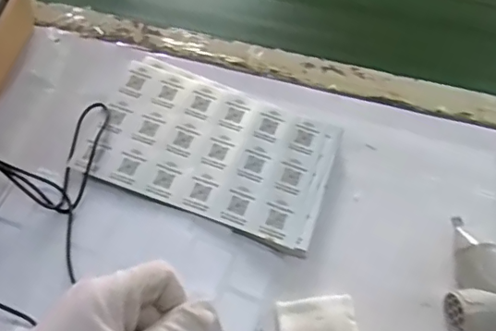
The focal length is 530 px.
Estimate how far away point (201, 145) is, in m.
0.47
